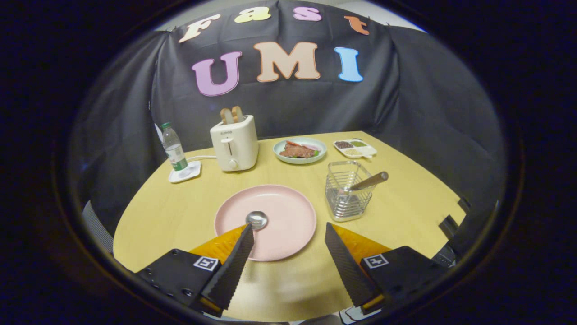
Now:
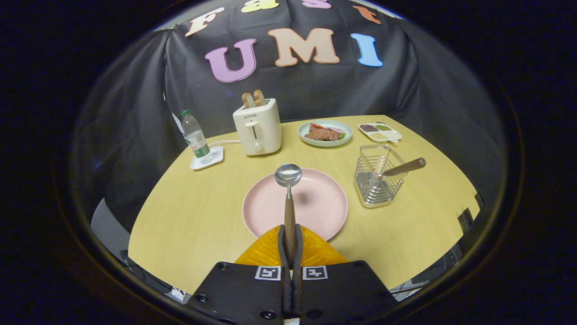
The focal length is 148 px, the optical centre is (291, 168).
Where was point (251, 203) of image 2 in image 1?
[224, 216]
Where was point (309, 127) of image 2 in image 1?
[284, 145]
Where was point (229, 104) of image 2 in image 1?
[211, 117]
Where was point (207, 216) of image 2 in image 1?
[183, 228]
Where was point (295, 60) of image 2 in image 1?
[276, 76]
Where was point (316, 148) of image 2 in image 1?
[290, 165]
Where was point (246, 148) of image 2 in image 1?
[222, 164]
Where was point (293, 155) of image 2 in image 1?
[267, 171]
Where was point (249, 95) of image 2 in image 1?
[227, 111]
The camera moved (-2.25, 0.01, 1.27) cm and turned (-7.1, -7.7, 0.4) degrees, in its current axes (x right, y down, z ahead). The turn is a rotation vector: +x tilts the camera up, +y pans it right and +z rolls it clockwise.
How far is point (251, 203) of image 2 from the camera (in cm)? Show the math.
Same point in image 1: (224, 216)
Lens distortion: too large to triangulate
Depth by eye ≈ 30.7 cm
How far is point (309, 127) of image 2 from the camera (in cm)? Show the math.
Same point in image 1: (284, 145)
Lens distortion: too large to triangulate
Depth by eye ≈ 60.0 cm
